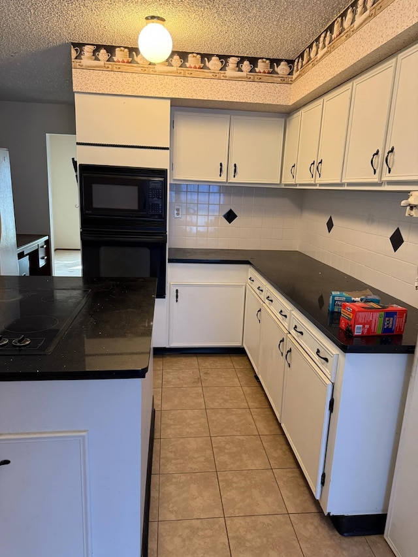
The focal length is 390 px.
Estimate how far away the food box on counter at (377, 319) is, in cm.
155.8
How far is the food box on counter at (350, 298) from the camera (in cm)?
183.2
